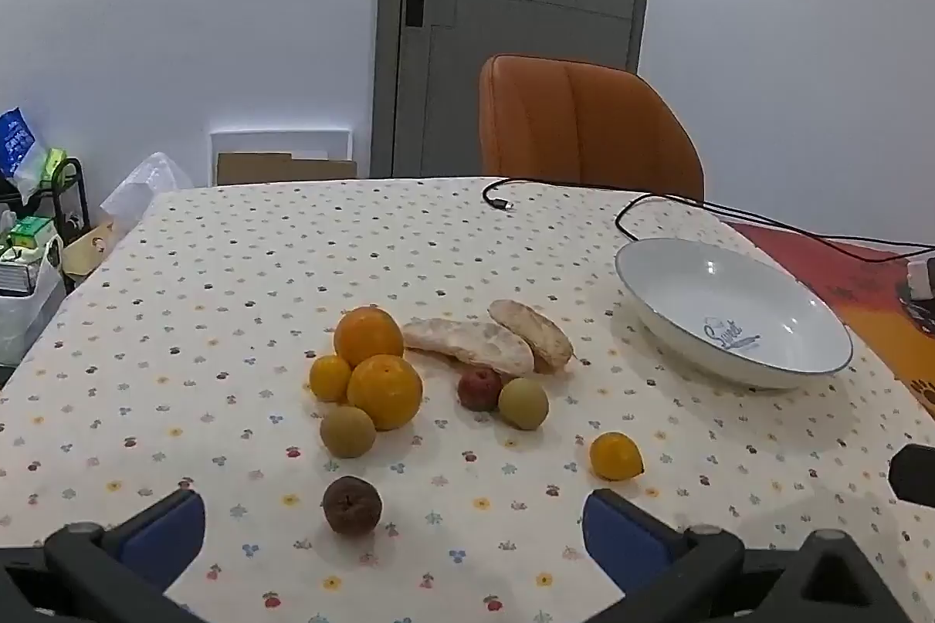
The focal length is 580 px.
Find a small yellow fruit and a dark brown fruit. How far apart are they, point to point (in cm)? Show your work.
Small yellow fruit: at (615, 457), depth ≈ 27.7 cm
Dark brown fruit: at (349, 502), depth ≈ 24.2 cm
Offset in the image plane ≈ 13.3 cm
Depth offset = 27.7 − 24.2 = 3.5 cm
Total distance = √(offset in the image plane² + depth offset²) = √(13.3² + 3.5²) = 13.8 cm
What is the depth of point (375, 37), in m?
1.608
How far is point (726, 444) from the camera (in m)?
0.311
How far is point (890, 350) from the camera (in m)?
0.433
